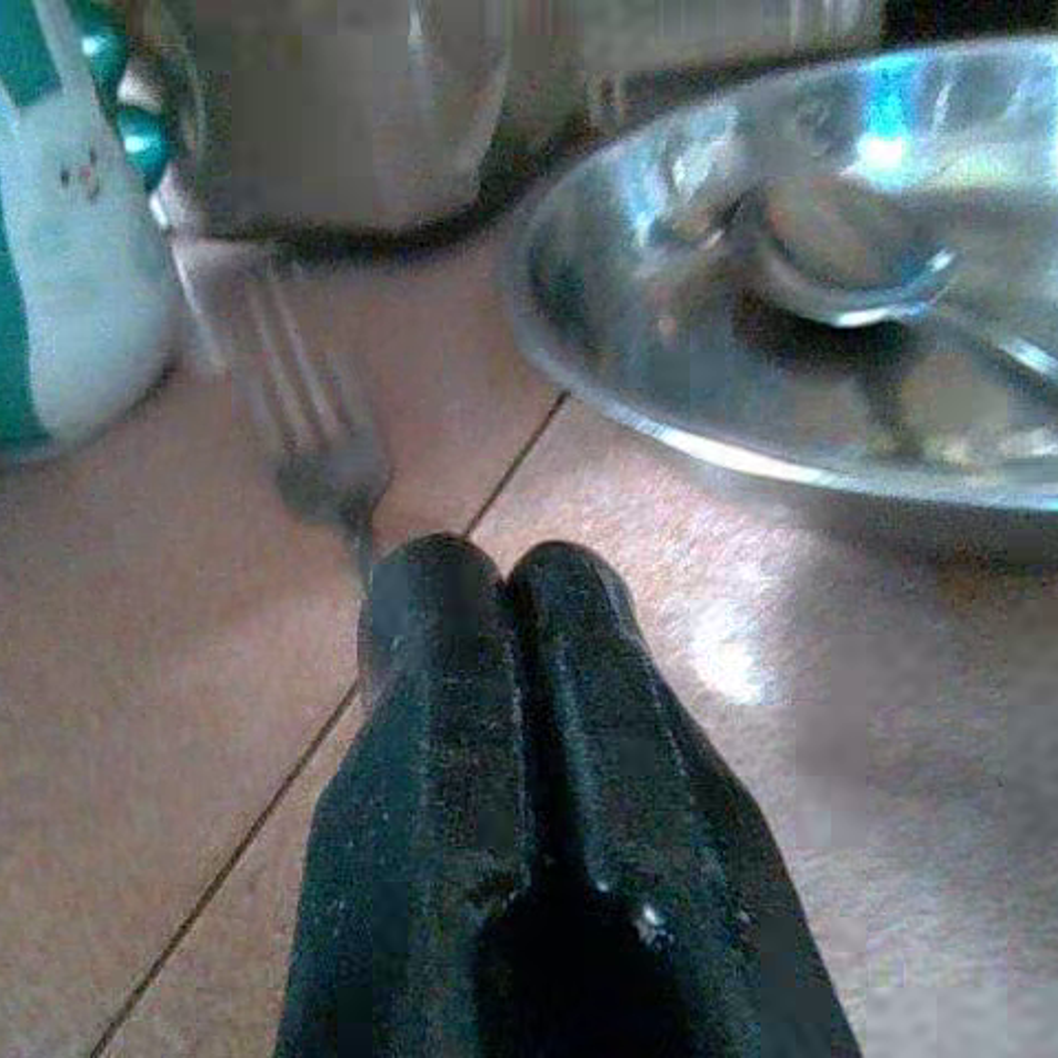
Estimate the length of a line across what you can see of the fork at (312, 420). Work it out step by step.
Real size ≈ 2.6 cm
Opposite edges: (261, 442), (367, 398)
Size in the image = √((367 - 261)² + (442 - 398)²) = 115 px
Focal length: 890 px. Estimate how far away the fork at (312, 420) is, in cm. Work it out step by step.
Depth = focal length · real size / size in the image = 890 · 2.6 / 115 = 20.1 cm
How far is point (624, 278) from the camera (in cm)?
18.8
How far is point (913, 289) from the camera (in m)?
0.168
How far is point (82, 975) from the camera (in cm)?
11.8
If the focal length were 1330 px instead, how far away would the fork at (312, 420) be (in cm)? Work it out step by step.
Depth = focal length · real size / size in the image = 1330 · 2.6 / 115 = 30.1 cm
